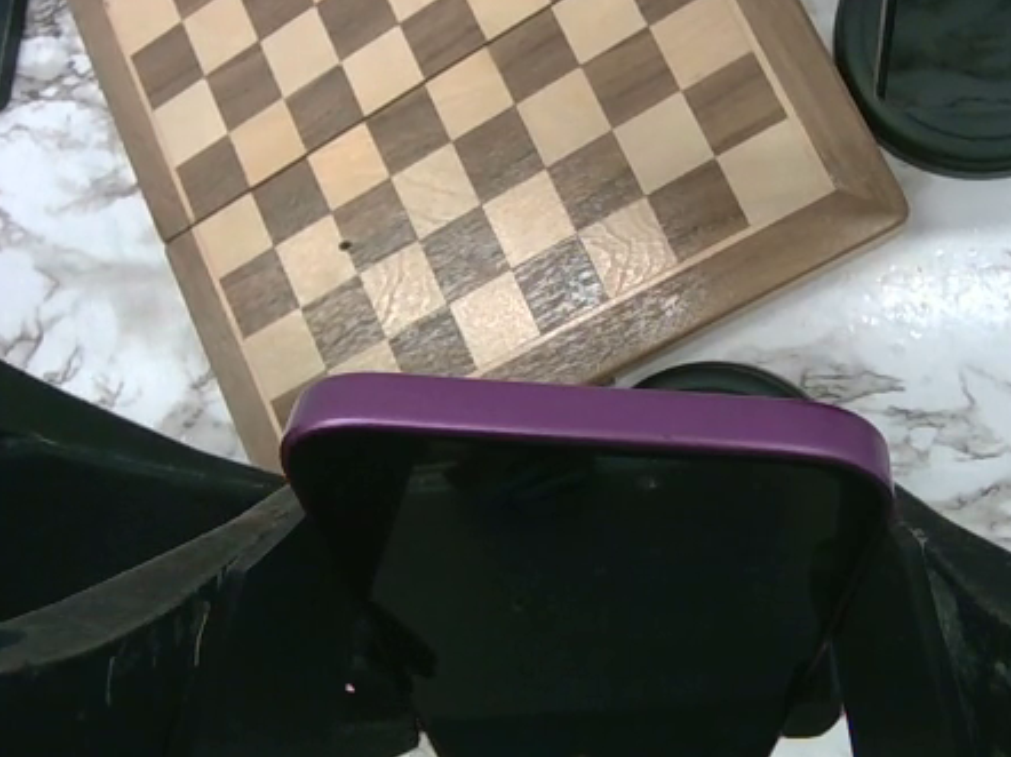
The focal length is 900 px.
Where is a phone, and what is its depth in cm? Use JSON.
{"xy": [607, 572], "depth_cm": 12.0}
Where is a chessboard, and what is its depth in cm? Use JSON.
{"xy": [479, 99], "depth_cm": 36.7}
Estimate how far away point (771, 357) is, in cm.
36.0
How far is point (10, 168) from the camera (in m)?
0.454
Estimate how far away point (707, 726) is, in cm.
15.7
